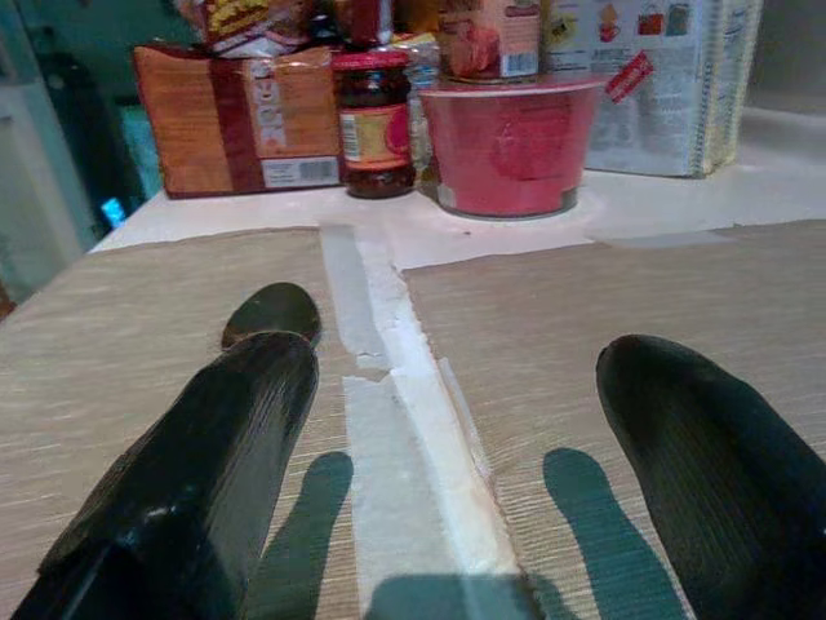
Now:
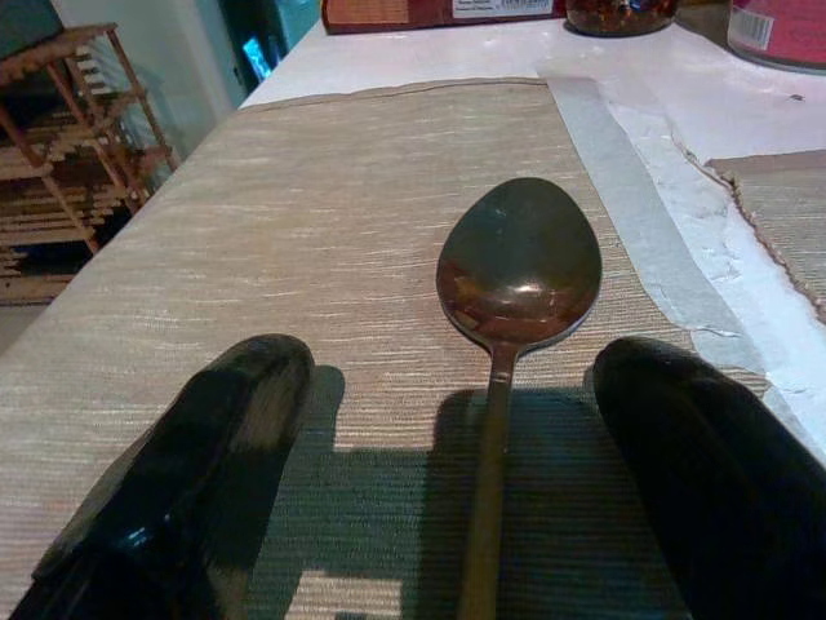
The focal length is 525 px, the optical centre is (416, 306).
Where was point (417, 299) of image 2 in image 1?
[201, 358]
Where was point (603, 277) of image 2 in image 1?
[319, 335]
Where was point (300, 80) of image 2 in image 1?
[139, 233]
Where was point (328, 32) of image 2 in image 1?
[169, 198]
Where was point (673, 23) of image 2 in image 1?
[414, 190]
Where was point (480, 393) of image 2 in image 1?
hidden
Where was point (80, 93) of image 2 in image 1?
out of view
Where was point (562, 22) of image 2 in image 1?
[344, 189]
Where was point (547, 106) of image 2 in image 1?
[315, 244]
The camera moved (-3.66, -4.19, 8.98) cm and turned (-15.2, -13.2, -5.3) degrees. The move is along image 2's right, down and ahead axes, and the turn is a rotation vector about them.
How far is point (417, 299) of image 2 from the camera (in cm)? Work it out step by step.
In image 1: (201, 358)
Lens distortion: small
With the camera's turn undone = (201, 358) rotated by (15.2, 13.2, 5.3) degrees = (333, 205)
Shift in y = 205 − 299 = -94 px
Pixels from centre = 205 − 306 = -101 px
Depth = (focal length × move down − pixels from centre × move ahead) ÷ shift = (525 × (-4.19) − (-101) × 8.98) ÷ (-94) = (-2199.75 − (-906.98)) ÷ (-94) = -1292.77 ÷ (-94) = 13.8 cm
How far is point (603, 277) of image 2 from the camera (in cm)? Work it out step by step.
In image 1: (319, 335)
Lens distortion: small
With the camera's turn undone = (319, 335) rotated by (15.2, 13.2, 5.3) degrees = (445, 191)
Shift in x = 445 − 603 = -158 px
Pixels from centre = 445 − 416 = 29 px
Depth = (focal length × move right − pixels from centre × move ahead) ÷ shift = (525 × (-3.66) − 29 × 8.98) ÷ (-158) = (-1921.5 − 260.42) ÷ (-158) = -2181.92 ÷ (-158) = 13.8 cm
